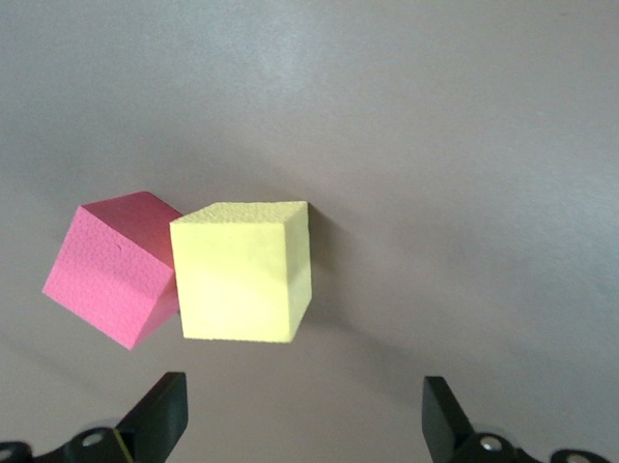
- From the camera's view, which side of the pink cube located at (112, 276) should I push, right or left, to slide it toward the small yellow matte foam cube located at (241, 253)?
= left
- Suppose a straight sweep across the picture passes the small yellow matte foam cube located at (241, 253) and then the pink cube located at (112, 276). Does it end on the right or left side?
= left
